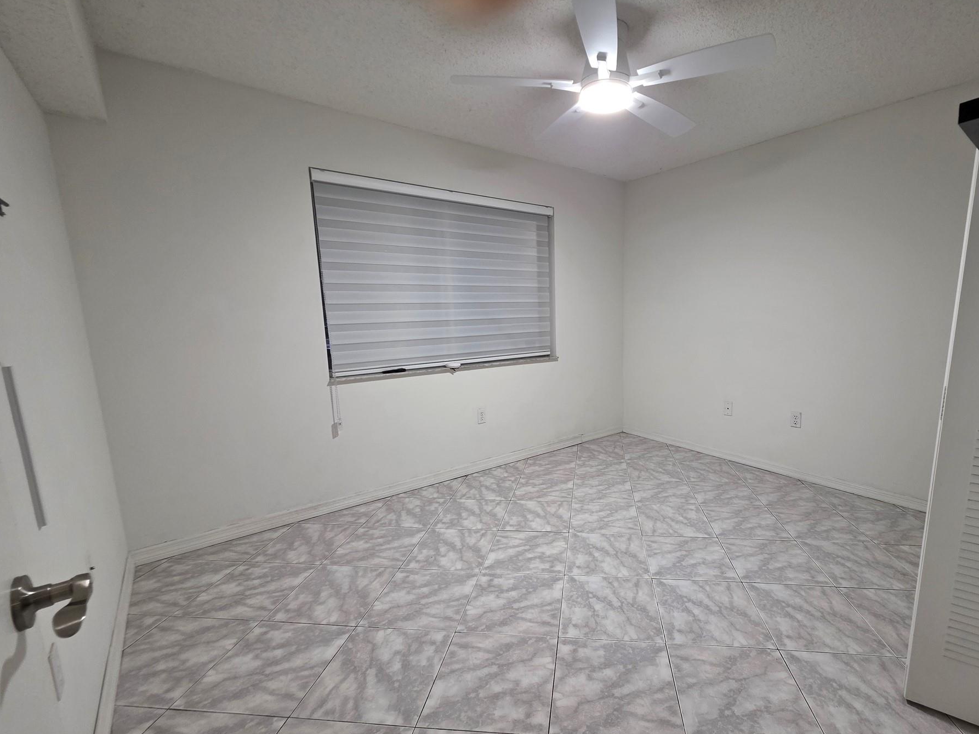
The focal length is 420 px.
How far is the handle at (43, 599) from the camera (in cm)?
49.4
